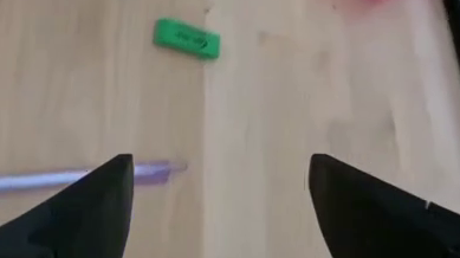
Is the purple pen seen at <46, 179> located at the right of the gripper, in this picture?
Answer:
no
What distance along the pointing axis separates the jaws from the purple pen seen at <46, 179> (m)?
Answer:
0.084 m
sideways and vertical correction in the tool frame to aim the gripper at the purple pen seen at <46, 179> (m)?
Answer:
left by 0.085 m / down by 0.056 m
